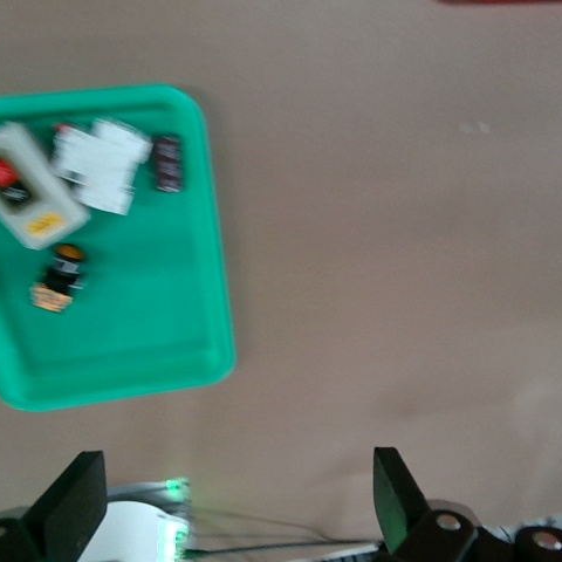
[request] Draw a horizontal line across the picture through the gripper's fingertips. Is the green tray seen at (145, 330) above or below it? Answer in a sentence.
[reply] The green tray seen at (145, 330) appears above the gripper's fingertips in the picture.
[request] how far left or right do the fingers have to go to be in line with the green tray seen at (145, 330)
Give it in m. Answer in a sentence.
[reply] The horizontal offset in the image from the tool tip to the green tray is 0.136 m left.
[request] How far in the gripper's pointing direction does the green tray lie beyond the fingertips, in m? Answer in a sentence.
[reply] To be level with the green tray, the gripper must still advance 0.363 m.
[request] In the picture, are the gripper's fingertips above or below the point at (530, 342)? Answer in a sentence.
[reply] The gripper's fingertips appear below the point at (530, 342) in the picture.
